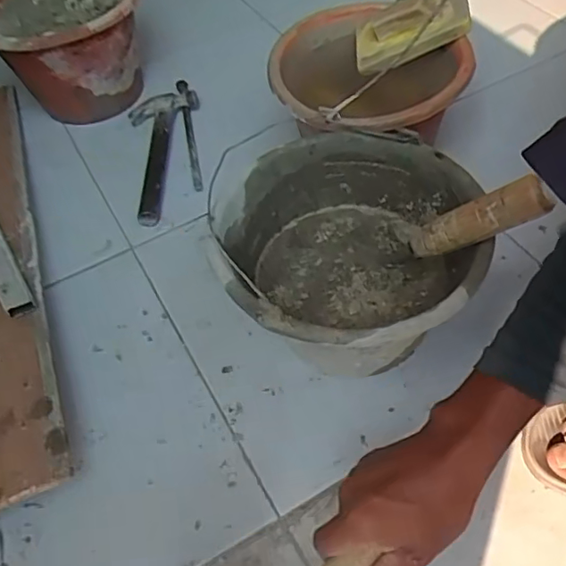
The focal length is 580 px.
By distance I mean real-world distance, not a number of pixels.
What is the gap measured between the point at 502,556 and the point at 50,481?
403 millimetres

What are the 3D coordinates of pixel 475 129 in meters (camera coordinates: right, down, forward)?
(0.298, -0.237, 0.897)

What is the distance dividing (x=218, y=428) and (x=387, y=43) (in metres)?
0.494

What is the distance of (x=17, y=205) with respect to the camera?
2.587 feet

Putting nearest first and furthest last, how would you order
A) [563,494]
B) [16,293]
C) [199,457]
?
[563,494], [199,457], [16,293]

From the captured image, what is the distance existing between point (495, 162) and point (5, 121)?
0.780m

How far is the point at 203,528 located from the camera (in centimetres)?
52.8

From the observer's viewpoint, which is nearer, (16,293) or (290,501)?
(290,501)

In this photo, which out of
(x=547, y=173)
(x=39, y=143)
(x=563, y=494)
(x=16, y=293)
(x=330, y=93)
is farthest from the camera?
(x=39, y=143)

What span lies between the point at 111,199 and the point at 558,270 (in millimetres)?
625

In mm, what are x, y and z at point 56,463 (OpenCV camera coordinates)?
(-203, 163, 531)

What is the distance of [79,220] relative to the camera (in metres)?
0.803

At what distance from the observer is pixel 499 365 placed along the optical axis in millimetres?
393

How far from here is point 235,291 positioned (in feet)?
1.632

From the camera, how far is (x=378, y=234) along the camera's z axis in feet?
2.002

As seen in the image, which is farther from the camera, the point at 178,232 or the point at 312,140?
the point at 178,232

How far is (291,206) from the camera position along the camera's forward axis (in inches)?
24.97

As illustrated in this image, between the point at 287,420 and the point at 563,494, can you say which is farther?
the point at 287,420

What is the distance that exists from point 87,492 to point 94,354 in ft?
0.520

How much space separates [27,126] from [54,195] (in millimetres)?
209

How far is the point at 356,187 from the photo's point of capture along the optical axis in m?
0.636

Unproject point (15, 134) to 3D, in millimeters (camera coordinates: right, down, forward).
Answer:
(-416, -231, 948)

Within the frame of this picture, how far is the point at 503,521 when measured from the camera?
1.648 ft
